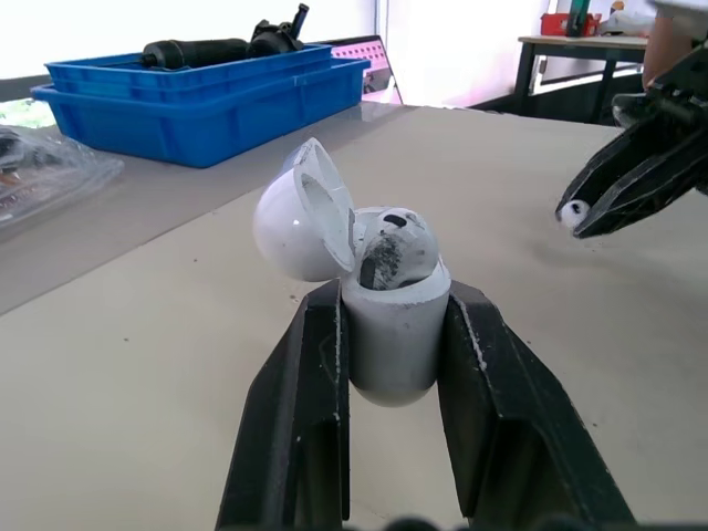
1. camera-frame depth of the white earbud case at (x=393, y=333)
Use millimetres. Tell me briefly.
That's 74mm.
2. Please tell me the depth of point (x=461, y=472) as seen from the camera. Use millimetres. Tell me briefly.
Approximately 70mm.
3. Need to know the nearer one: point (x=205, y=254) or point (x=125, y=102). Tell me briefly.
Point (x=205, y=254), it seems.
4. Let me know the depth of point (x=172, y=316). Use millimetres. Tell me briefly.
Looks like 211mm.
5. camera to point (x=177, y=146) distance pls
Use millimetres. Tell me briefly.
The depth is 397mm.
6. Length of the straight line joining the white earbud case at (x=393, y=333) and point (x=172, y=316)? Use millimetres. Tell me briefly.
It's about 168mm.
